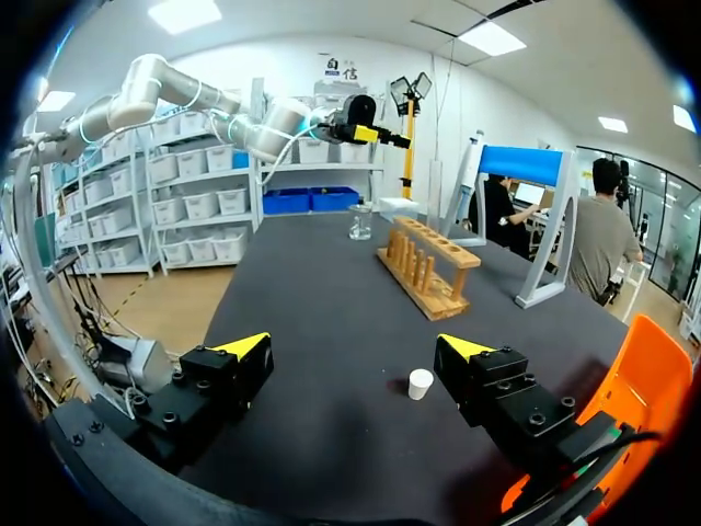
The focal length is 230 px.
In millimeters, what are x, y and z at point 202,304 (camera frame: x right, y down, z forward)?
(-1217, 374, 1520)

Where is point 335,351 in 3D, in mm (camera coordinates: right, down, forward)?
(-22, 107, 247)

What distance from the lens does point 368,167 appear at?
1.985 meters

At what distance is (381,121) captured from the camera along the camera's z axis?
74.28 inches

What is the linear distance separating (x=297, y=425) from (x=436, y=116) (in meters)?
3.113

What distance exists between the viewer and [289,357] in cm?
23.3

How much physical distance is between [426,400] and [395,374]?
0.045 m

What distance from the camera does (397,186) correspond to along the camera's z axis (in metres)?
2.635

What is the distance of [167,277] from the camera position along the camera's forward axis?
182.7cm

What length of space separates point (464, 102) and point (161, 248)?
406.2 centimetres

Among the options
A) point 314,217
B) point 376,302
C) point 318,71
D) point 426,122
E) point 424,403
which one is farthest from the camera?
point 426,122

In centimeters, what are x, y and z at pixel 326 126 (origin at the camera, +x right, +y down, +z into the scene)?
(-6.3, -28.9, 45.3)

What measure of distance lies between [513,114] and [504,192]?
2435 millimetres

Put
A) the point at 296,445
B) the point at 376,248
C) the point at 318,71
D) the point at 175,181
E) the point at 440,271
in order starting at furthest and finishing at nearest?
1. the point at 318,71
2. the point at 175,181
3. the point at 376,248
4. the point at 440,271
5. the point at 296,445

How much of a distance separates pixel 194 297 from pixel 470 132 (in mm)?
3713

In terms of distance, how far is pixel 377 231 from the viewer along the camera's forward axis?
2.224 ft

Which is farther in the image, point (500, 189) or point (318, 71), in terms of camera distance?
point (318, 71)

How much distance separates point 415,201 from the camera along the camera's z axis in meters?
2.750

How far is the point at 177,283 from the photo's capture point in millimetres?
1756

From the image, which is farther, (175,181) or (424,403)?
(175,181)

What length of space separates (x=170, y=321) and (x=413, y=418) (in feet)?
6.032

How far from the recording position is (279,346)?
0.246 m

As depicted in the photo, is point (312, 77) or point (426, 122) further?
point (426, 122)
